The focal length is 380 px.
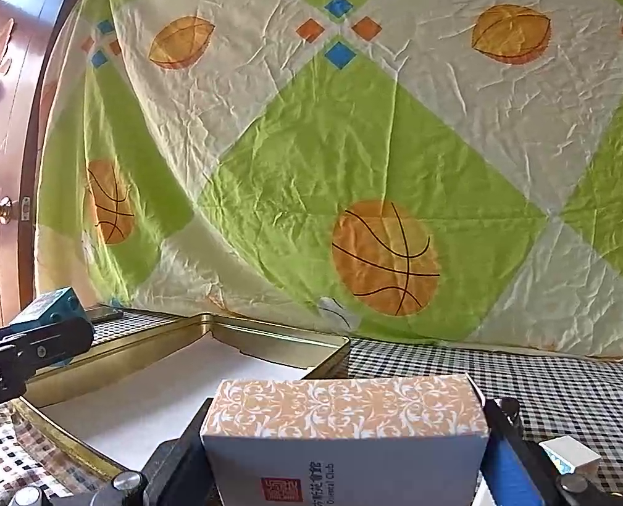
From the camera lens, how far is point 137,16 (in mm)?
622

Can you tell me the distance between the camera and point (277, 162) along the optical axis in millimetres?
555

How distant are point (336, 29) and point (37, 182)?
0.705 m

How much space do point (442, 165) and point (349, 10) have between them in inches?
11.89

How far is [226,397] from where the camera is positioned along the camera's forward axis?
0.100 metres

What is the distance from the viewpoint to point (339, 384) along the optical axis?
0.337 ft

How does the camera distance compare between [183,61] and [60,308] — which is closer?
[60,308]

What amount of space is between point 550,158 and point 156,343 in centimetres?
56.5

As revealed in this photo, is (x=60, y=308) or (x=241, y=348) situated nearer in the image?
(x=60, y=308)

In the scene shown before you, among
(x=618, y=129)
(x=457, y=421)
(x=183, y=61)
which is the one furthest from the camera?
(x=183, y=61)

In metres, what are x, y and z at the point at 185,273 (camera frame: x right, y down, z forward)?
(-0.216, 0.031, 0.625)

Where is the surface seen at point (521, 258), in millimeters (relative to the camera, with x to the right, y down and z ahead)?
(289, 1, 469)

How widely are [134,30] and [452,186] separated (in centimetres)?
68.5

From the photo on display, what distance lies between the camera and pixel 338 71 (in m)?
0.530

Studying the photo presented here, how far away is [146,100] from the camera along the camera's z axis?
61.5 cm

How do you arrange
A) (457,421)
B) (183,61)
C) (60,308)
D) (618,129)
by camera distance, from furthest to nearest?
1. (183,61)
2. (618,129)
3. (60,308)
4. (457,421)

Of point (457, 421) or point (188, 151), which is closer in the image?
point (457, 421)

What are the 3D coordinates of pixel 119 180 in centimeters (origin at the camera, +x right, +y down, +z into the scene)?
(-36.0, -14.4, 64.0)

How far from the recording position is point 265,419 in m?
0.091

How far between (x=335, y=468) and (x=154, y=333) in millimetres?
348

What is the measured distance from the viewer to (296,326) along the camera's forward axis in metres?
0.596

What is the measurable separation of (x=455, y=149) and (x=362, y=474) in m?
0.491

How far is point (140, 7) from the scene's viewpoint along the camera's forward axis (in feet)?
2.038
